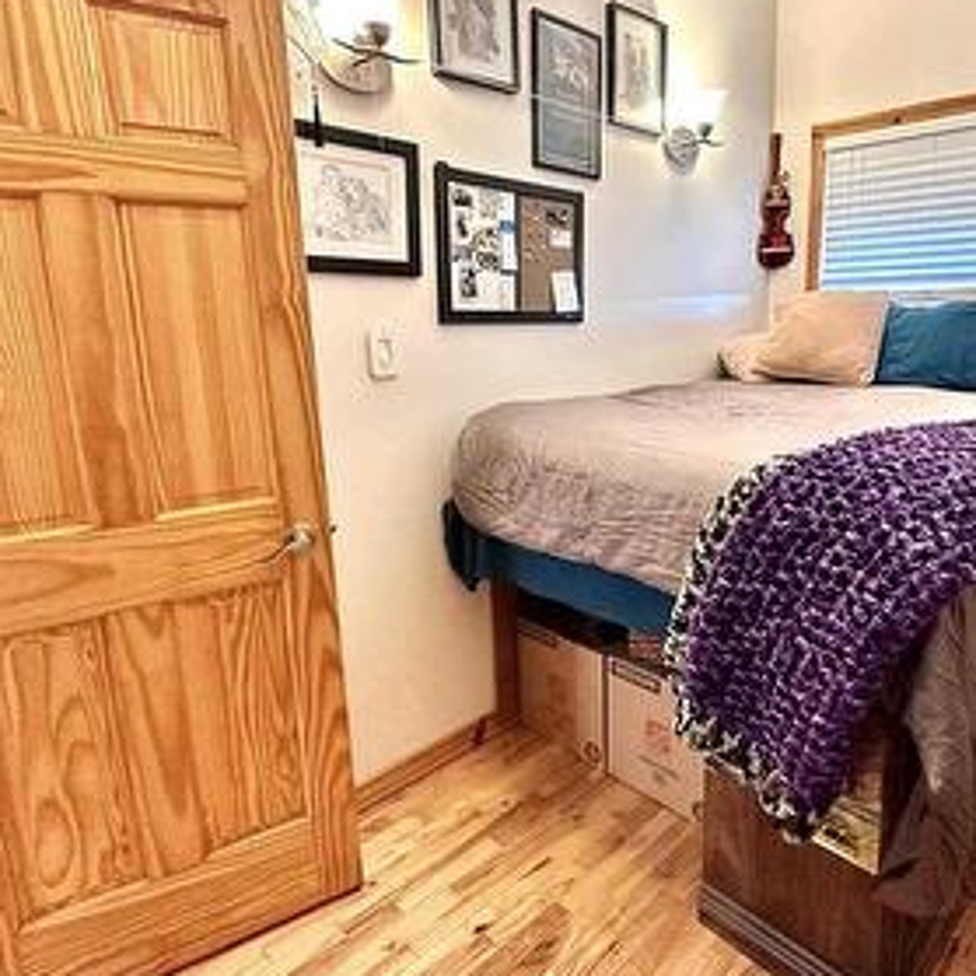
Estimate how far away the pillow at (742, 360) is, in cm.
276.0
